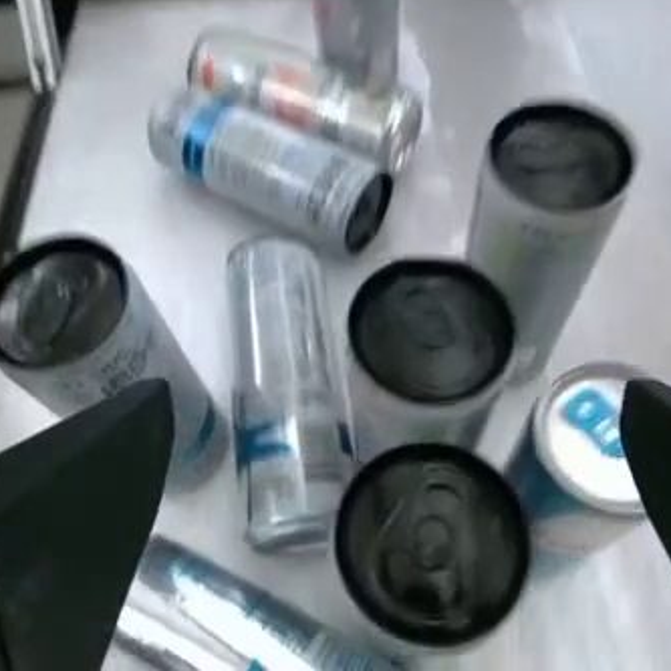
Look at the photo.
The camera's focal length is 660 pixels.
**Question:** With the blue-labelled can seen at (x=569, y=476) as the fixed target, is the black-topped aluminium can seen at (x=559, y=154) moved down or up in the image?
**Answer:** down

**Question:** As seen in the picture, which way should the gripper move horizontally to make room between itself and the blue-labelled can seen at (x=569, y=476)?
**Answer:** left

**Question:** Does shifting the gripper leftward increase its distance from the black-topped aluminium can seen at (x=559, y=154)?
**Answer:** yes

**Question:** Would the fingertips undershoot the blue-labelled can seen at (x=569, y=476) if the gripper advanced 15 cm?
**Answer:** no

